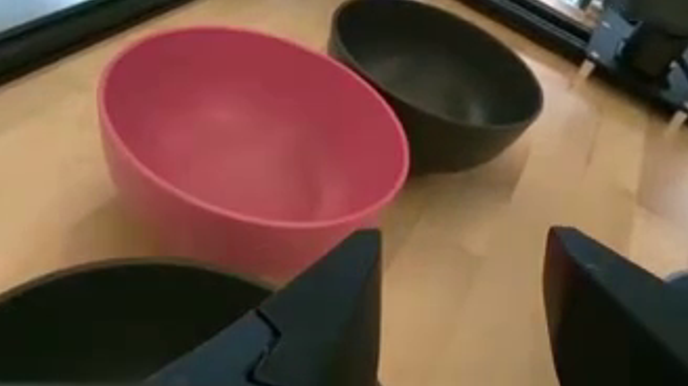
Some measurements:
Input: How far ahead of the fingertips is the pink bowl near [256, 147], measured along the gripper's pointing direction?
Output: 27.0 cm
Input: Fingertips to the black bowl near [452, 78]: how far?
Output: 42.2 cm
Input: In this picture, the pink bowl near [256, 147] is left of the gripper or right?
Output: Left
